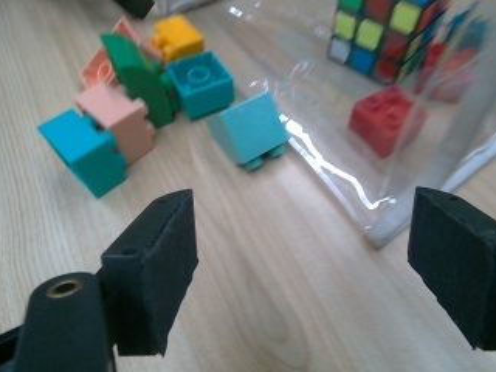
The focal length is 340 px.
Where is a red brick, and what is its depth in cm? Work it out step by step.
Location: (386, 117)
Edges: (363, 138), (405, 96)
Size in the image = sqrt((405 - 363)**2 + (138 - 96)**2) = 59 px
Actual size ~ 3.5 cm
Distance = focal length * actual size / size in the image = 340 * 3.5 / 59 = 20.2 cm
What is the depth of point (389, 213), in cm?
15.5
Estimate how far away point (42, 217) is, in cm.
17.0
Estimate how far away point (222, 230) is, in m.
0.170
